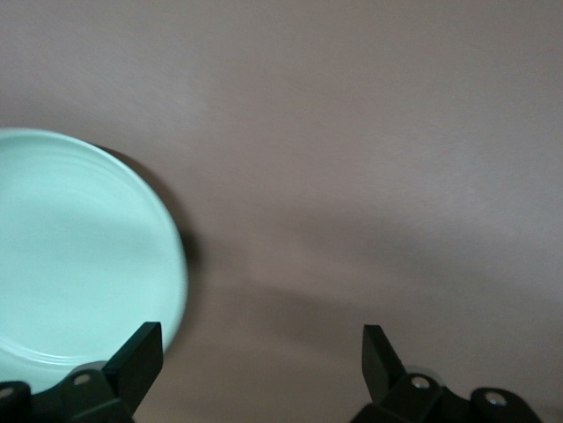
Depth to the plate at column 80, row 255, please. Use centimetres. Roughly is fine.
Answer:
26
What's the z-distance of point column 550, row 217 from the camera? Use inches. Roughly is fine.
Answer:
11
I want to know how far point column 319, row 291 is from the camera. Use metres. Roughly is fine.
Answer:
0.28
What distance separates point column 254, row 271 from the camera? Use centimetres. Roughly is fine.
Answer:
27
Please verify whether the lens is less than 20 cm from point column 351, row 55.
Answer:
No
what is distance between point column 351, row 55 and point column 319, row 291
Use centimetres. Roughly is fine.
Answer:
18
